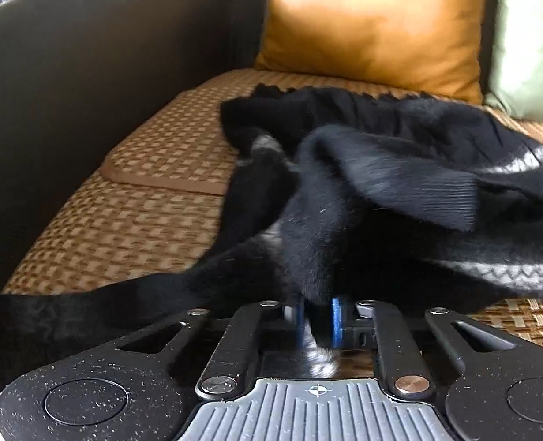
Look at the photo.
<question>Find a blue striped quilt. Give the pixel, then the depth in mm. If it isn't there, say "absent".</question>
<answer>absent</answer>
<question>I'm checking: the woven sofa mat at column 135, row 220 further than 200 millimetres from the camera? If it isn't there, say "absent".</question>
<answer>Yes.</answer>
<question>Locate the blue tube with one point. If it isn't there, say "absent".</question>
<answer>absent</answer>
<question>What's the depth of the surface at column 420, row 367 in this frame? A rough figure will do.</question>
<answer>About 63 millimetres.</answer>
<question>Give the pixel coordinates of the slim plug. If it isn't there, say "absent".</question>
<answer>absent</answer>
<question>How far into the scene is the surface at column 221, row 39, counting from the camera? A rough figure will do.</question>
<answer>About 573 millimetres.</answer>
